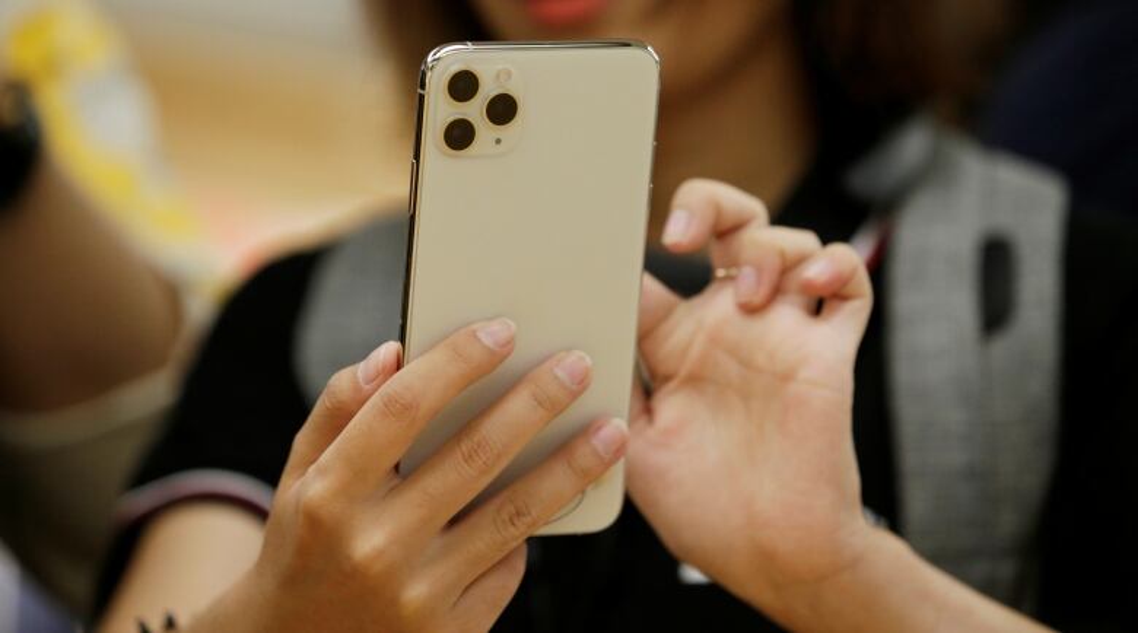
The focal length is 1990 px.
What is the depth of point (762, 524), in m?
0.696
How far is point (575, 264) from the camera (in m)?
0.656
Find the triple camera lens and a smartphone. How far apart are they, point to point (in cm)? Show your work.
Triple camera lens: pixel (492, 111), depth ≈ 63.3 cm
Smartphone: pixel (536, 229), depth ≈ 64.8 cm
Gap in the image plane ≈ 3.9 cm
Depth gap = 64.8 − 63.3 = 1.5 cm
Distance = √(gap in the image plane² + depth gap²) = √(3.9² + 1.5²) = 4.2 cm
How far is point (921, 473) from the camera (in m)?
0.799
